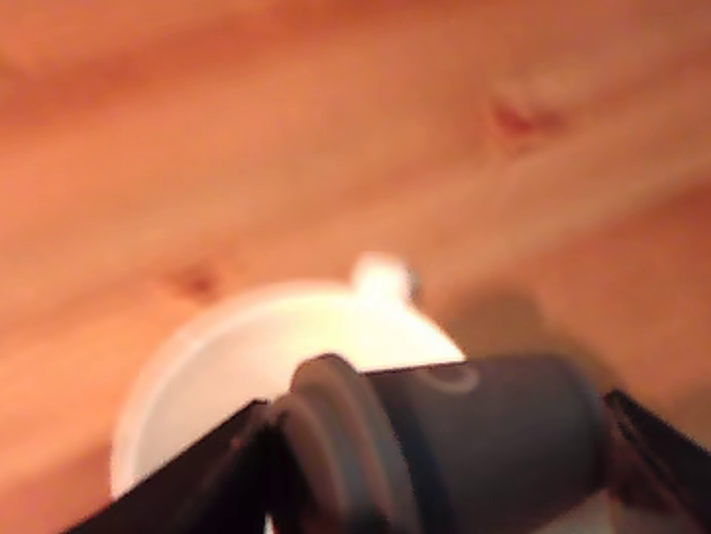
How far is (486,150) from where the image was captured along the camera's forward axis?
35.4 cm

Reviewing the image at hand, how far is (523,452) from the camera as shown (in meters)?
0.11

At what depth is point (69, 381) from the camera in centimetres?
29.6

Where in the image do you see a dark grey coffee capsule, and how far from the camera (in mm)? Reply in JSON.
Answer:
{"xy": [440, 474], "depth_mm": 106}

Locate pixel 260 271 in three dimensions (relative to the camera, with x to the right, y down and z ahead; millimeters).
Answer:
(-34, 2, 320)

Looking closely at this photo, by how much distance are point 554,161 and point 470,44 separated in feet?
0.25

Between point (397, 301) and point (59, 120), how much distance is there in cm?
20.0

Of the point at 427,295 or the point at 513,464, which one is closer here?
the point at 513,464

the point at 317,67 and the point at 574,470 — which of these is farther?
the point at 317,67

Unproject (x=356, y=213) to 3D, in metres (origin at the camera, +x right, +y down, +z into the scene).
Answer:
(0.000, -0.020, 0.336)

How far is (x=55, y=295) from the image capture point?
0.32 meters

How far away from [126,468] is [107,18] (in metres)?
0.27

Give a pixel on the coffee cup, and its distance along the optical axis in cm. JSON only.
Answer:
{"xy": [226, 375], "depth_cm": 22.7}

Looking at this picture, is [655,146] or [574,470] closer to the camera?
[574,470]

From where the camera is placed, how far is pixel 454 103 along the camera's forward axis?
1.212ft

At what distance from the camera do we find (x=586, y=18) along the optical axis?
0.40m

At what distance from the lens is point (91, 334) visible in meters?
0.31

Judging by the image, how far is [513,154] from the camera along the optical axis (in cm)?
35.2

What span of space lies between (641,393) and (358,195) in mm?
125
